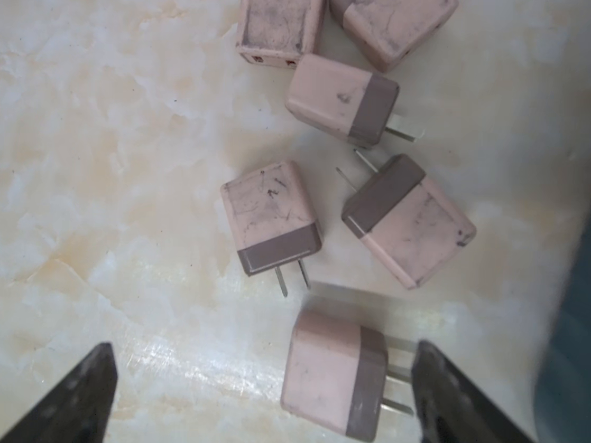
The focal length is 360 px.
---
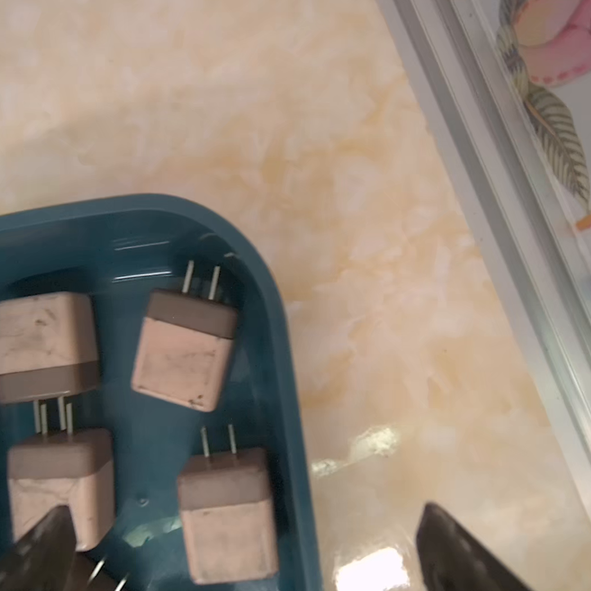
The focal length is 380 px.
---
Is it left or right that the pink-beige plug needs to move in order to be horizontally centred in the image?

Right.

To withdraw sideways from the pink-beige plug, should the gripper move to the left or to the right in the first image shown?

Left.

